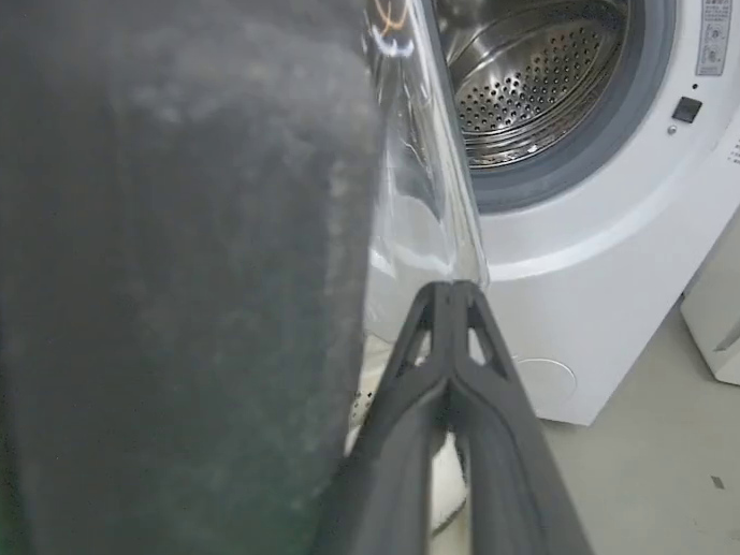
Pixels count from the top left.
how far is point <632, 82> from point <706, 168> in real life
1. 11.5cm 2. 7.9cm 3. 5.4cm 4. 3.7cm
1
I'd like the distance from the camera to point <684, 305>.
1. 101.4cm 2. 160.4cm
1
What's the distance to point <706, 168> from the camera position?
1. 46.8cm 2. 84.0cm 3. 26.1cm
1
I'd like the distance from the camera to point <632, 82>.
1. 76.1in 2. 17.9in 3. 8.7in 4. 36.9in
2
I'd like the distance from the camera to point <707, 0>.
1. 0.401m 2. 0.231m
1
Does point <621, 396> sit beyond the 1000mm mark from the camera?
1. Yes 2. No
2
